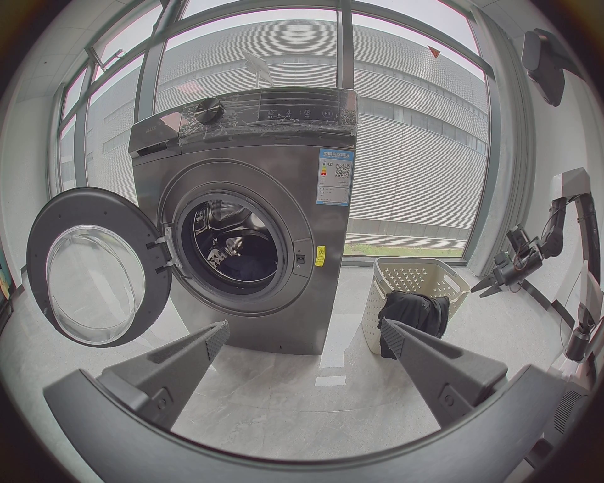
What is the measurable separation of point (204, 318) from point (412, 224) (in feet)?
4.973

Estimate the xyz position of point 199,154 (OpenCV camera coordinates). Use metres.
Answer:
(-0.223, -0.188, 0.295)

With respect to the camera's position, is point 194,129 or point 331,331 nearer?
point 194,129

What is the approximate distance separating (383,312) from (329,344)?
0.330 meters

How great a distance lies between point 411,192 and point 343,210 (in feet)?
3.606

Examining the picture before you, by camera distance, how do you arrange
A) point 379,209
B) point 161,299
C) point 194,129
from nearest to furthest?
point 194,129
point 161,299
point 379,209

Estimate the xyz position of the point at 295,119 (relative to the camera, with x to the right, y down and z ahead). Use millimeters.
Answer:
(-11, -225, 258)

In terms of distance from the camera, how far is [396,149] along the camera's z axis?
0.950m

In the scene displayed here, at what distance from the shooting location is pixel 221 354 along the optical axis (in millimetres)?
552

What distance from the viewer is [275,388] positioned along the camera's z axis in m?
0.457

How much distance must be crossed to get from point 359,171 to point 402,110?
57.0 cm

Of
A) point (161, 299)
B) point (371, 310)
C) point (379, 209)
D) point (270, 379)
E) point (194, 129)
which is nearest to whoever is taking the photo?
point (194, 129)

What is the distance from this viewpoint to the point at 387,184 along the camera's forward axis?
1.059 m

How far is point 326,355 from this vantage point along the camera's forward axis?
590 mm

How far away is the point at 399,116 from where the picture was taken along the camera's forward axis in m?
0.843

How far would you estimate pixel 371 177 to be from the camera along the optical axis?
41.05 inches

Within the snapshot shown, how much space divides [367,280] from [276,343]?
0.771m

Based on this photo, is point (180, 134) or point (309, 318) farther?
point (309, 318)

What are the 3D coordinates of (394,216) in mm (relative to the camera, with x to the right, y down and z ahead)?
(729, -187, 1160)

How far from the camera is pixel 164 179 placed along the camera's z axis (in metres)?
0.320

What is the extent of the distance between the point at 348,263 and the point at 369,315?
0.605 meters

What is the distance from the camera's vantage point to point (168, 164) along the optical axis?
0.304 metres

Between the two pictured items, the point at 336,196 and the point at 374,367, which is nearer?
the point at 336,196
